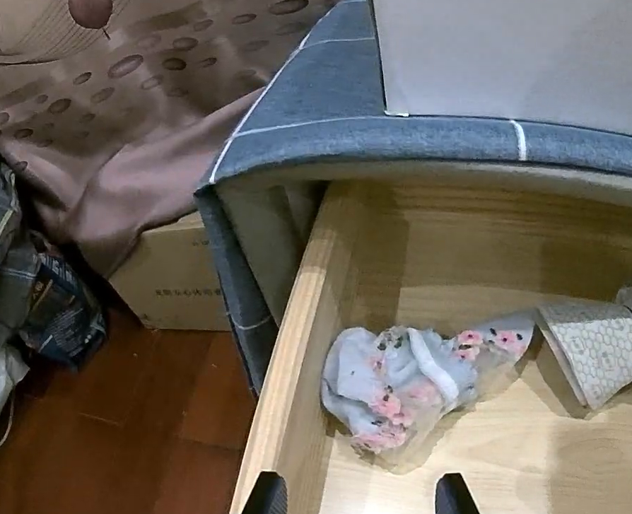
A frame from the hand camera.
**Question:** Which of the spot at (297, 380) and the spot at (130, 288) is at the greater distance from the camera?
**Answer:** The spot at (130, 288).

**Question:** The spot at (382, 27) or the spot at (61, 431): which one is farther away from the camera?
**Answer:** The spot at (61, 431).

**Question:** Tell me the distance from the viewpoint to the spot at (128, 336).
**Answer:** About 75 cm.

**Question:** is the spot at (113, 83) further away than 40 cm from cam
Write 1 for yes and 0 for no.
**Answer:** 1

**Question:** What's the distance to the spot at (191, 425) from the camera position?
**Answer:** About 60 cm.

